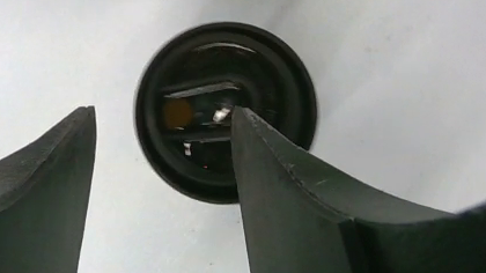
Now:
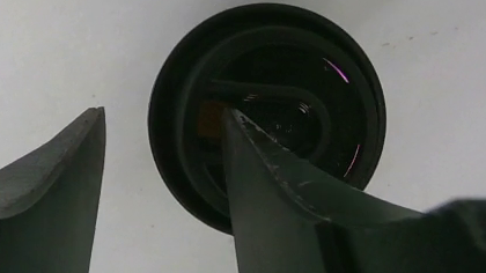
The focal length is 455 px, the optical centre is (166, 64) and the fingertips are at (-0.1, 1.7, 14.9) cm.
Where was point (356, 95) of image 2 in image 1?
[269, 66]
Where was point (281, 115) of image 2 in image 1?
[223, 96]
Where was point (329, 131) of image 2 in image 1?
[258, 99]
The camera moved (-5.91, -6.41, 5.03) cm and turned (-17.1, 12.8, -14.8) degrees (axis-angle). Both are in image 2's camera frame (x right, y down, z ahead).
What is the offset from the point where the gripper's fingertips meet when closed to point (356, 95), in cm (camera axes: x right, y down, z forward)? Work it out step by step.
Same point in image 1: (269, 66)
Lens distortion: small
Without the rotation = (269, 66) rotated by (17.1, -12.8, 14.8) degrees = (182, -57)
Shift in x = 182 - 356 = -174 px
Pixels from centre = 182 - 166 = 16 px
Depth = (focal length * move right - pixels from centre * move ahead) / shift = (455 * (-5.91) - 16 * 5.03) / (-174) = (-2689.05 - 80.48) / (-174) = -2769.53 / (-174) = 15.9 cm
Right of the camera = (x - centre x) * depth / focal length = (356 - 166) * 15.9 / 455 = 6.6 cm
Down from the camera = (y - centre y) * depth / focal length = (95 - 64) * 15.9 / 455 = 1.1 cm
Offset = (right, down, depth) - fingertips = (6.6, 1.1, 15.9) - (-0.1, 1.7, 14.9) = (6.7, -0.6, 1.0) cm
Between the fingers? no
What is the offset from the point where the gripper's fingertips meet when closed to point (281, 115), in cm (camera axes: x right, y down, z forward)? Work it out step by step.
Same point in image 1: (223, 96)
Lens distortion: small
Without the rotation = (223, 96) rotated by (17.1, -12.8, 14.8) degrees = (129, -40)
Shift in y = -40 - 115 = -155 px
Pixels from centre = -40 - 64 = -104 px
Depth = (focal length * move down - pixels from centre * move ahead) / shift = (455 * (-6.41) - (-104) * 5.03) / (-155) = (-2916.55 - (-523.12)) / (-155) = -2393.43 / (-155) = 15.4 cm
Right of the camera = (x - centre x) * depth / focal length = (281 - 166) * 15.4 / 455 = 3.9 cm
Down from the camera = (y - centre y) * depth / focal length = (115 - 64) * 15.4 / 455 = 1.7 cm
Offset = (right, down, depth) - fingertips = (3.9, 1.7, 15.4) - (-0.1, 1.7, 14.9) = (4.0, 0.0, 0.5) cm
Between the fingers? maybe
